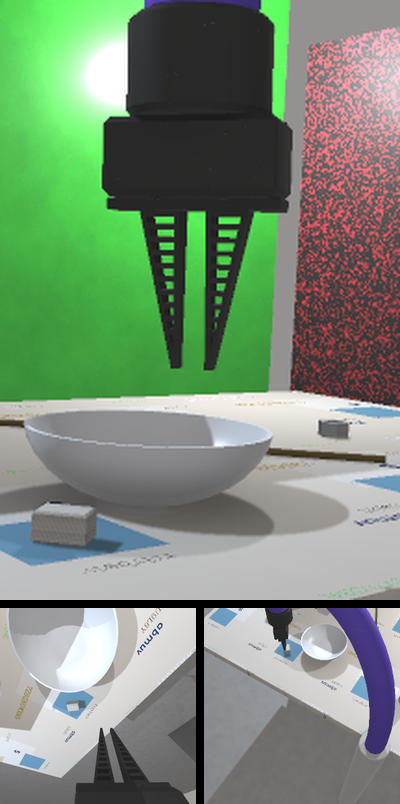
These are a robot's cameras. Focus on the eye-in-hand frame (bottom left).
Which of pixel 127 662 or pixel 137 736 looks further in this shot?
pixel 137 736

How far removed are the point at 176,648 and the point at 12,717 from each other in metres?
0.41

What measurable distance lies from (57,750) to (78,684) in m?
0.26

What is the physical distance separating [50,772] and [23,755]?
0.465ft

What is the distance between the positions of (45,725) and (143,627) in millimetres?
315

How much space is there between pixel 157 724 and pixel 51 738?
159.1cm

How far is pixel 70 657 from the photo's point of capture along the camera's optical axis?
178 millimetres

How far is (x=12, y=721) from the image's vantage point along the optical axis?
232 millimetres

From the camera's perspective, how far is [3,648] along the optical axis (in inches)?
6.07

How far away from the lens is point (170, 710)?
139.9cm

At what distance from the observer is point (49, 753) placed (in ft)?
1.03

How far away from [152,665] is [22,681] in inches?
11.15

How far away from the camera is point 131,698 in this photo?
0.813 feet

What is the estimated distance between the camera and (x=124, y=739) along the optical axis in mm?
1588

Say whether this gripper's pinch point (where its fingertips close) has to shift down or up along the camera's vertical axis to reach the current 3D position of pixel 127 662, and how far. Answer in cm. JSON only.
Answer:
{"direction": "up", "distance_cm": 13.1}

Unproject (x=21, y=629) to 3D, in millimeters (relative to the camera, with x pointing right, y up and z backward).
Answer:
(-117, 117, -129)

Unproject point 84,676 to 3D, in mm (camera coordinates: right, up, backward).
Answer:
(-29, 61, -187)

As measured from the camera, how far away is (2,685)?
7.26 inches

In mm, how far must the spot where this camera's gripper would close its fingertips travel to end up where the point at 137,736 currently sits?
1614

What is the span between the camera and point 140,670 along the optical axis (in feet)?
0.71

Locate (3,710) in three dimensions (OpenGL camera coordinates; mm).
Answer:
(-243, -11, -212)
